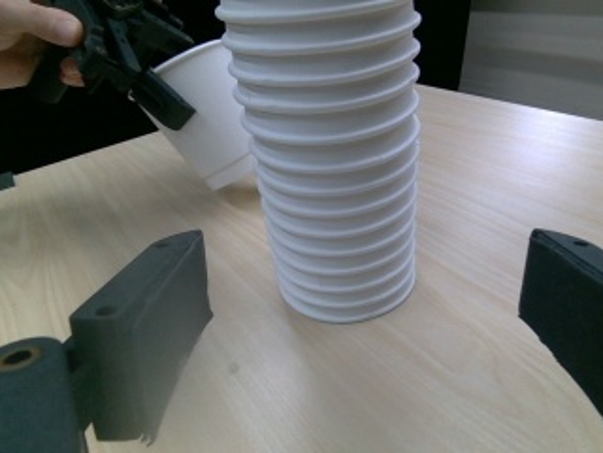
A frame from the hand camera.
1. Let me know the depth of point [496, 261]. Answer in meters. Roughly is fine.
Around 0.26 m.
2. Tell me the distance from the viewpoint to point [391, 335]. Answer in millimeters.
Around 218 mm.
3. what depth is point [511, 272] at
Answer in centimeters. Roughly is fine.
Around 24 cm.
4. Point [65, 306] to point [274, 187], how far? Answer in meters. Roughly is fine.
Around 0.18 m.
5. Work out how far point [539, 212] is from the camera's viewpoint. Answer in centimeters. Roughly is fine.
Around 29 cm.
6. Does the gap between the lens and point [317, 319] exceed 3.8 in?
Yep.
